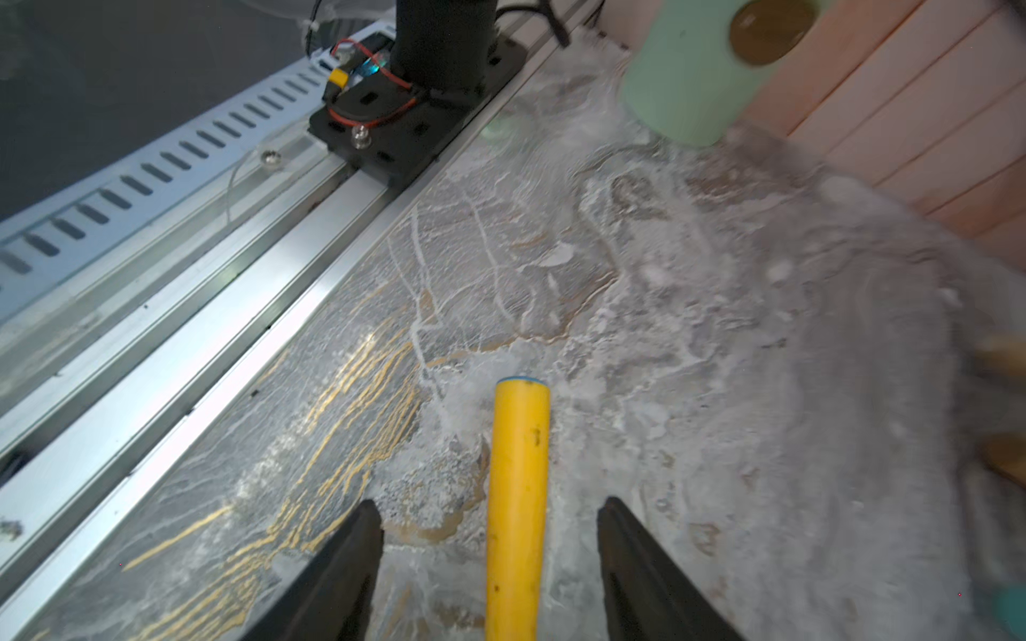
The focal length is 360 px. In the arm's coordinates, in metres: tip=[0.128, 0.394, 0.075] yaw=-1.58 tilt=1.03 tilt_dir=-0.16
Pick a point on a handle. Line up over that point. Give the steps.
Handle: pixel (519, 471)
Spot straight below the gripper: (455, 530)
Gap right in the picture ~ 0.019 m
Gap up in the picture ~ 0.018 m
Picture right, in the arm's axes = (cos(yaw), sin(yaw)) = (cos(-1.58), sin(-1.58)) = (-0.009, -1.000)
Picture up, in the arm's axes = (-sin(yaw), cos(yaw)) = (1.000, -0.009)
Move = gap right * picture right + gap up * picture up = 0.019 * (-0.009, -1.000) + 0.018 * (1.000, -0.009) = (0.018, -0.019) m
Target = tip + move = (0.128, 0.394) + (0.018, -0.019) = (0.146, 0.375) m
Length of the move = sqrt(0.018**2 + (-0.019)**2) = 0.026 m
Lined up already (within 0.02 m)? 0.026 >= 0.02, so no
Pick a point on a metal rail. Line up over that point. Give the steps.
Metal rail: pixel (223, 310)
Spot straight below the gripper: (455, 530)
Gap right in the picture ~ -0.115 m
Gap up in the picture ~ 0.081 m
Picture right, in the arm's axes = (cos(yaw), sin(yaw)) = (cos(-1.58), sin(-1.58)) = (-0.009, -1.000)
Picture up, in the arm's axes = (-sin(yaw), cos(yaw)) = (1.000, -0.009)
Move = gap right * picture right + gap up * picture up = -0.115 * (-0.009, -1.000) + 0.081 * (1.000, -0.009) = (0.082, 0.114) m
Target = tip + move = (0.128, 0.394) + (0.082, 0.114) = (0.210, 0.508) m
Length of the move = sqrt(0.082**2 + 0.114**2) = 0.140 m
Lined up already (within 0.02 m)? 0.140 >= 0.02, so no
